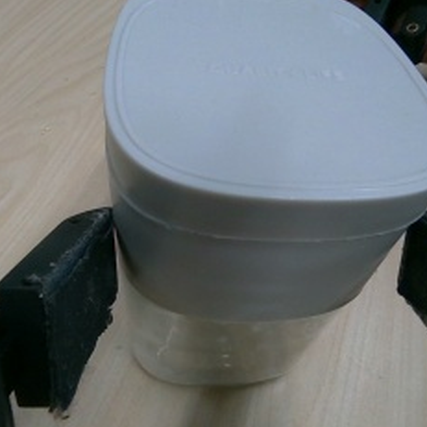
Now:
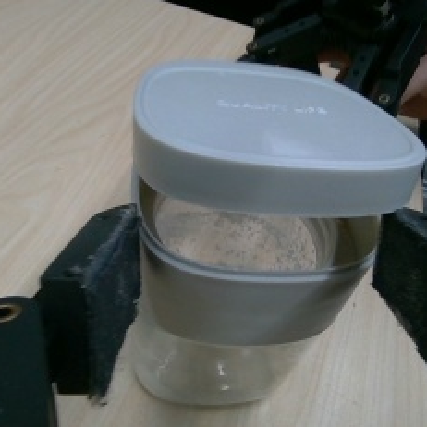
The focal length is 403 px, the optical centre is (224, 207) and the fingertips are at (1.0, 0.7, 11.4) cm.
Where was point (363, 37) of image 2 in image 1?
out of view
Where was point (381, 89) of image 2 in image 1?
[409, 17]
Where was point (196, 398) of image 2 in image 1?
[203, 379]
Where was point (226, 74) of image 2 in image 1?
[225, 2]
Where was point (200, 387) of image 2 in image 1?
[206, 367]
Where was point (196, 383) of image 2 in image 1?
[202, 363]
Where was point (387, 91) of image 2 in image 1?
[416, 18]
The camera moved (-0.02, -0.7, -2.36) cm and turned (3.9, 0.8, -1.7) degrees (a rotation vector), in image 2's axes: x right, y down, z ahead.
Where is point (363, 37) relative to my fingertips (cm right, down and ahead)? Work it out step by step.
In image 1: out of view, so can't triangulate
Estimated depth ≈ 23.0 cm
Right of the camera = (x − centre x) × depth ÷ focal length = (363 − 224) × 23.0 ÷ 403 = 7.9 cm
Down from the camera = (y − centre y) × depth ÷ focal length = (37 − 207) × 23.0 ÷ 403 = -9.7 cm
From the fingertips = (right, down, depth) − fingertips = (7.9, -9.7, 23.0) − (1.0, 0.7, 11.4) = (6.9, -10.4, 11.6) cm
Would the fingertips close on that exact spot? no
